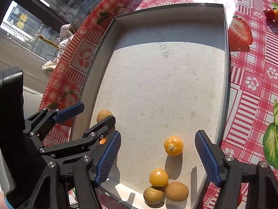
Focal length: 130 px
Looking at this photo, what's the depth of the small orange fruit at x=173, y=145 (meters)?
0.130

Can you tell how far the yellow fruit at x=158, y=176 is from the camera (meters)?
0.126

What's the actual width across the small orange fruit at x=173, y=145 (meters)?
0.021

